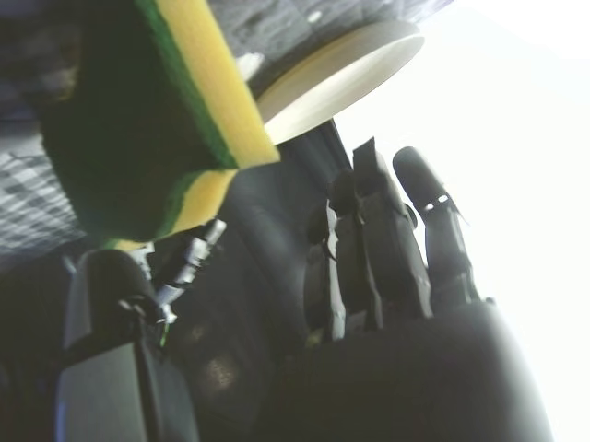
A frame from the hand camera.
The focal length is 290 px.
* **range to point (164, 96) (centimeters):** 8.1
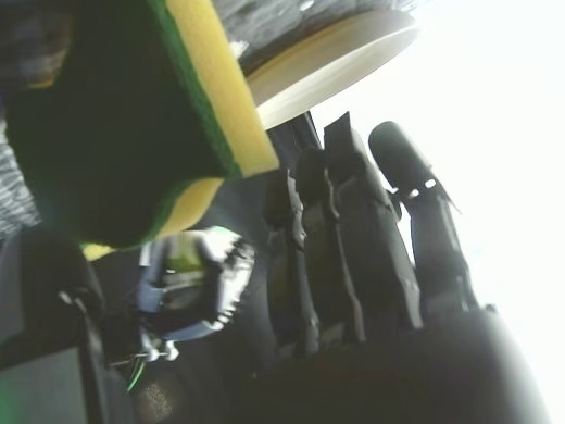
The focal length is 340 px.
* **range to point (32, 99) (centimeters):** 12.4
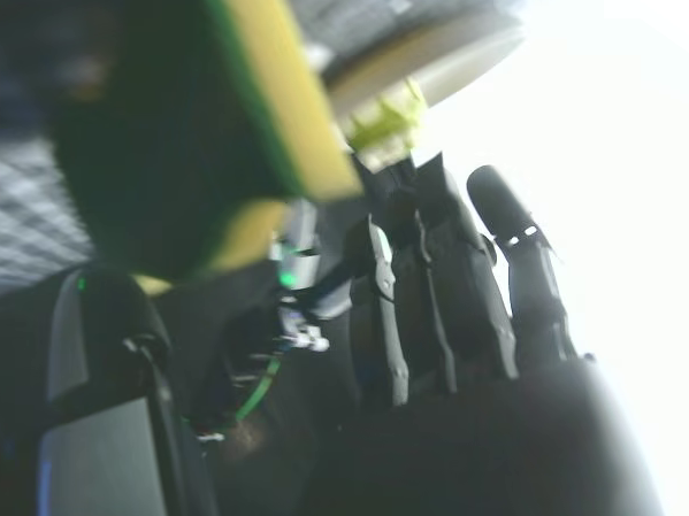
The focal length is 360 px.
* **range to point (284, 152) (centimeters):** 8.0
